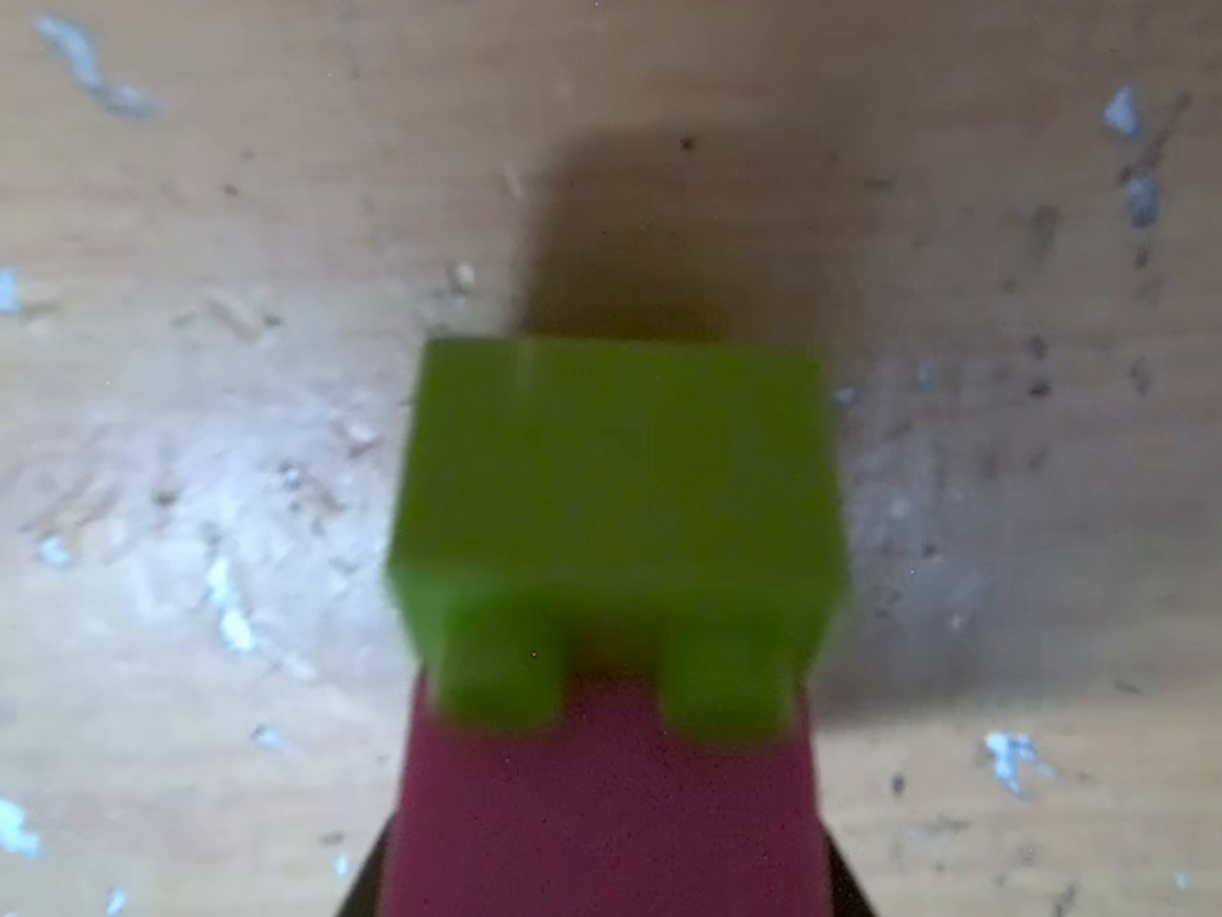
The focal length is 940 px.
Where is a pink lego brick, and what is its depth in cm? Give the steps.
Location: (584, 846)
Opposite edges: (385, 866), (827, 896)
Size in the image = sqrt((827 - 385)^2 + (896 - 866)^2) = 443 px
Physical size ≈ 3.3 cm
Depth = focal length * physical size / size in the image = 940 * 3.3 / 443 = 7.0 cm
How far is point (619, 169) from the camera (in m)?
0.085
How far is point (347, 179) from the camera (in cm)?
8.6
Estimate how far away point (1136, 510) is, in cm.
9.4
